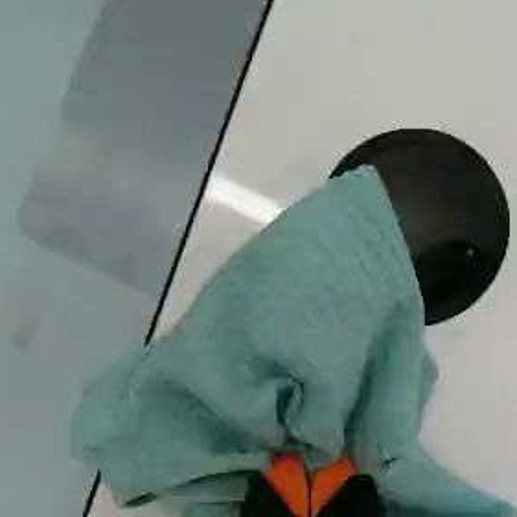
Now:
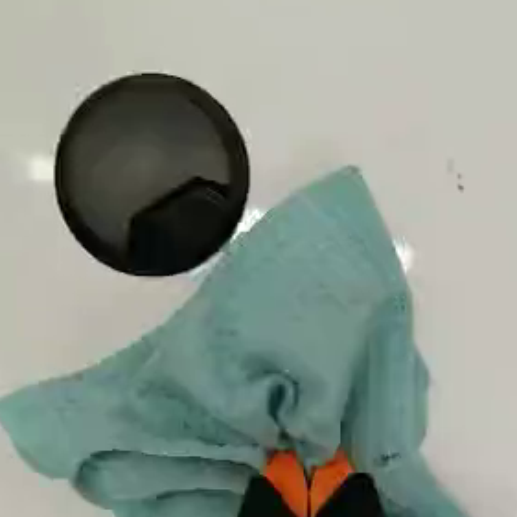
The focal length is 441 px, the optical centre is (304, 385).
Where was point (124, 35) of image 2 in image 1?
[416, 88]
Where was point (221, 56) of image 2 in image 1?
[506, 127]
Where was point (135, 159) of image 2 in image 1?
[402, 209]
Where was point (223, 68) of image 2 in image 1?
[505, 140]
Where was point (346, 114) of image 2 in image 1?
out of view
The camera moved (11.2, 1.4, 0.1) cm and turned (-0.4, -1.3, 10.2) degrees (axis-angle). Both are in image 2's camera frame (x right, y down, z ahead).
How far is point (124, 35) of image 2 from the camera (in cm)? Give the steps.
In image 1: (416, 88)
Lens distortion: small
Corrected for the turn = (416, 88) rotated by (0.4, 1.3, -10.2) degrees = (372, 66)
Shift in x = 372 - 124 = 248 px
Pixels from centre = 372 - 304 = 68 px
Depth = (focal length × move right - pixels from centre × move ahead) / shift = (441 × 11.2 - 68 × 0.1) / 248 = (4939.2 - 6.8) / 248 = 4932.4 / 248 = 19.9 cm
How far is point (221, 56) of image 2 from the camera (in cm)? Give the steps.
In image 1: (506, 127)
Lens distortion: small
Corrected for the turn = (506, 127) rotated by (0.4, 1.3, -10.2) degrees = (469, 87)
Shift in x = 469 - 221 = 248 px
Pixels from centre = 469 - 304 = 165 px
Depth = (focal length × move right - pixels from centre × move ahead) / shift = (441 × 11.2 - 165 × 0.1) / 248 = (4939.2 - 16.5) / 248 = 4922.7 / 248 = 19.8 cm
